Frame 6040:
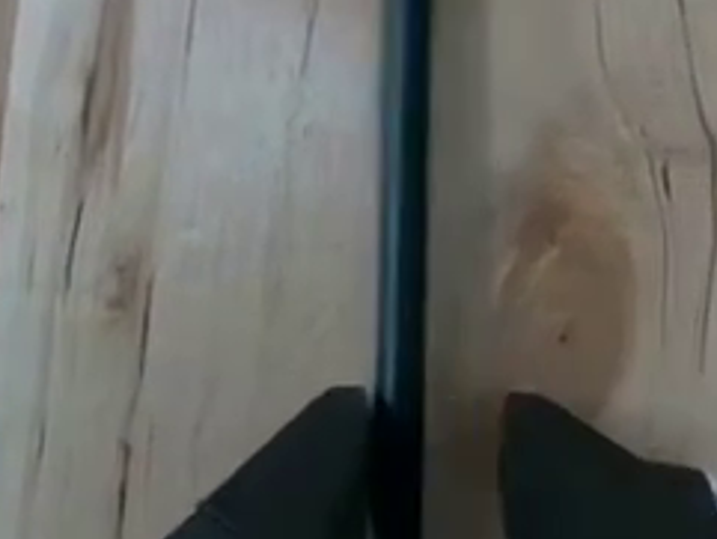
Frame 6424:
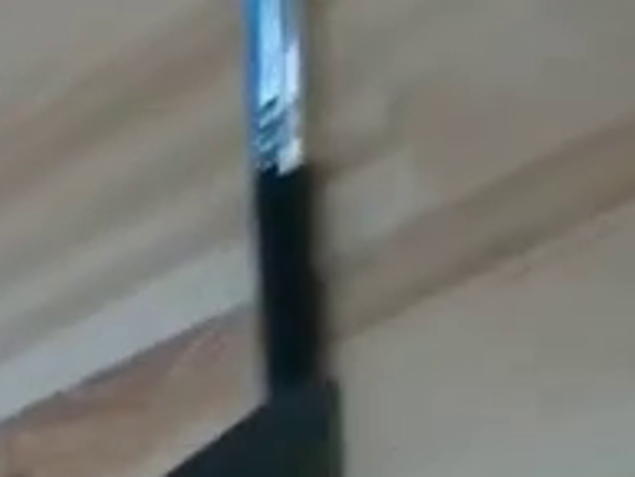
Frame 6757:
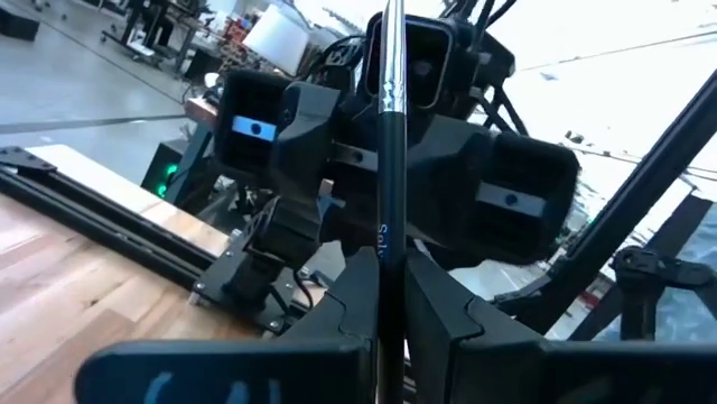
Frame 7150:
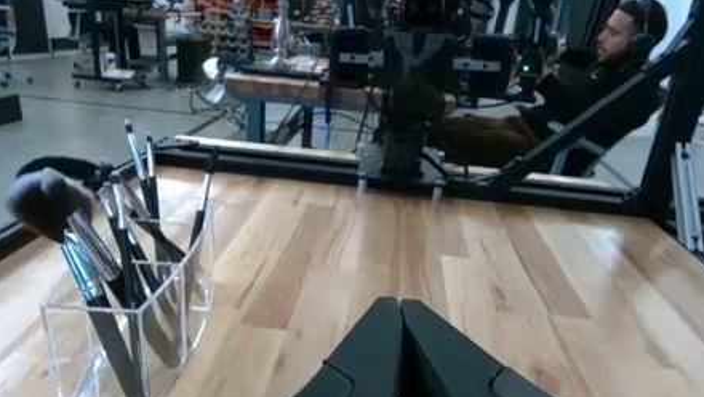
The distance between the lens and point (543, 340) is 42 centimetres.
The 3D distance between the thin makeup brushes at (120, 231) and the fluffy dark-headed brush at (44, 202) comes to 7 centimetres.
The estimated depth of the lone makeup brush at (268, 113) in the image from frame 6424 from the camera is 15 centimetres.
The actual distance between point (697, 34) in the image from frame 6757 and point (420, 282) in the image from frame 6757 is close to 503 centimetres.
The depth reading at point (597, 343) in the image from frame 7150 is 42 centimetres.
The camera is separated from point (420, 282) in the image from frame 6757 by 8 centimetres.
